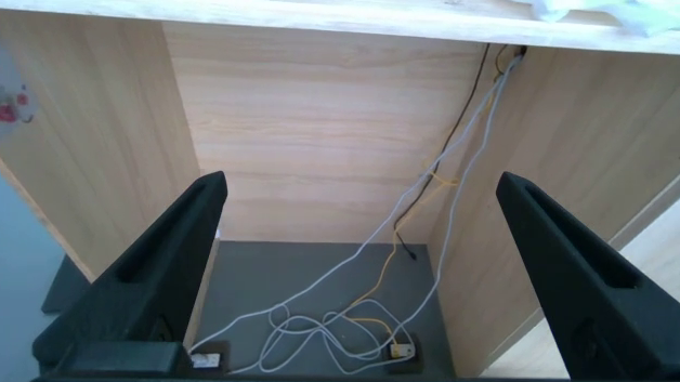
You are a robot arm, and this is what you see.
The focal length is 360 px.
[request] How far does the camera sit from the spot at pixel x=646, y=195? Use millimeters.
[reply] 499 mm
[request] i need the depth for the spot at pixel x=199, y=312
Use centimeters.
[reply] 108.2 cm
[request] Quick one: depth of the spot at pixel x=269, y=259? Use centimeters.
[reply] 121.9 cm
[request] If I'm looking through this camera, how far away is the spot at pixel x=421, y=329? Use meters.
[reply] 1.112 m
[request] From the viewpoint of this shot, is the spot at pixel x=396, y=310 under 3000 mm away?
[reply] yes
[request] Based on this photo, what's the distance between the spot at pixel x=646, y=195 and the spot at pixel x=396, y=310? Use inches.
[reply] 30.5 in
